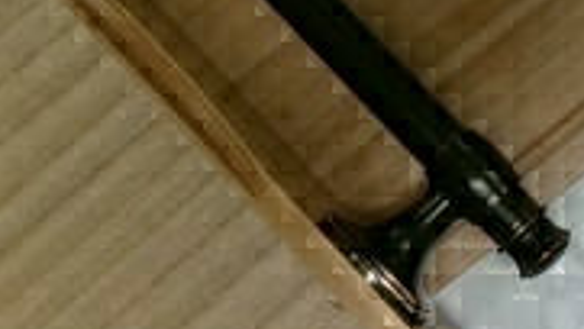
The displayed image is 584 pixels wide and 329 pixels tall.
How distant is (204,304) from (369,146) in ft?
0.318

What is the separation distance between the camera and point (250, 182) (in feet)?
1.157

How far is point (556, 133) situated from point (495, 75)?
3.6 centimetres

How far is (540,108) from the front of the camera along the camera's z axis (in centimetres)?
41.7

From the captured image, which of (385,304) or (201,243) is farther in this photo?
(201,243)

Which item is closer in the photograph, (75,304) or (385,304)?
(385,304)

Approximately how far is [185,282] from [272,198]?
11.1 centimetres

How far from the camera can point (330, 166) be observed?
1.440 ft

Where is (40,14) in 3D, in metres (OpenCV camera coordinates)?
(-0.112, -0.068, 0.467)

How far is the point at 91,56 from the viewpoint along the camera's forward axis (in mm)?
460

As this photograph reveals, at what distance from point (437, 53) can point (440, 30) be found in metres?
0.010

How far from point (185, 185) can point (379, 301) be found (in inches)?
5.40

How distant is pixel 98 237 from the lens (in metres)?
0.455

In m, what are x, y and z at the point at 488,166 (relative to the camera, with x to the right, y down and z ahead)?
(0.071, 0.001, 0.358)

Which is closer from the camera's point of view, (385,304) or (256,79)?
(385,304)

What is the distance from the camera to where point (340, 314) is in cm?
42.8

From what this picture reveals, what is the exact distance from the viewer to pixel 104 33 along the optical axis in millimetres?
372

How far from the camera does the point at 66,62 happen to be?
0.462 meters

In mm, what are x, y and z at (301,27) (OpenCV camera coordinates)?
(3, -52, 382)

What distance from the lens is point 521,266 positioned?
1.159 feet

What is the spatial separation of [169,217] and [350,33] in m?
0.125
